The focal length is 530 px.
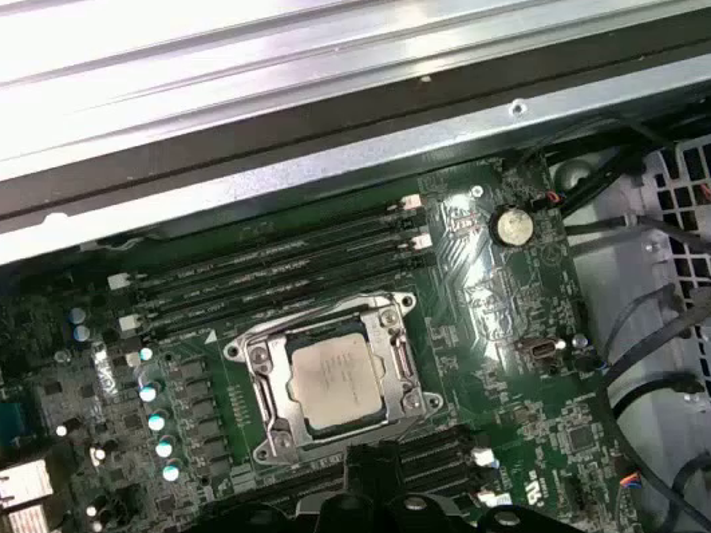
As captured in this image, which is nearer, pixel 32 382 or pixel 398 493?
pixel 398 493

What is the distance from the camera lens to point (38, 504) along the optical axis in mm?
234

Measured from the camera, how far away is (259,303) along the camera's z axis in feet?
0.881

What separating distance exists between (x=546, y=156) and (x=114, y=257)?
0.233 metres

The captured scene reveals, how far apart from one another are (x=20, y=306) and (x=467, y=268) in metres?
0.228

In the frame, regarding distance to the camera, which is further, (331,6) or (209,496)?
(209,496)

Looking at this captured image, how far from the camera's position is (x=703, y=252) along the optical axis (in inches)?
11.07

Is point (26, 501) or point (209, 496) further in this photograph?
point (209, 496)

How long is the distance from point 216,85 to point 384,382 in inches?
6.40

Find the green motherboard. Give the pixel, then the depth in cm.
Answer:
[502,335], 29.0 cm

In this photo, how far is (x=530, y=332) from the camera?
291 mm

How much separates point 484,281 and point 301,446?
0.422 feet

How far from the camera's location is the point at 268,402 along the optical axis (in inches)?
10.56

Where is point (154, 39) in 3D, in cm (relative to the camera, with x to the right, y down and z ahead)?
(-7.9, -8.9, 20.3)

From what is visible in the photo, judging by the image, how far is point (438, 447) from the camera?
28.0cm

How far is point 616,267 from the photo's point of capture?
1.031 feet

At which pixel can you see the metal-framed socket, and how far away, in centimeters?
[331,381], 26.9 centimeters

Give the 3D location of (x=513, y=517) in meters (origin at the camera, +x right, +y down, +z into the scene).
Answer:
(0.032, 0.051, 0.108)

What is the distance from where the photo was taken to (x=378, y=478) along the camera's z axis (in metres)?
0.128
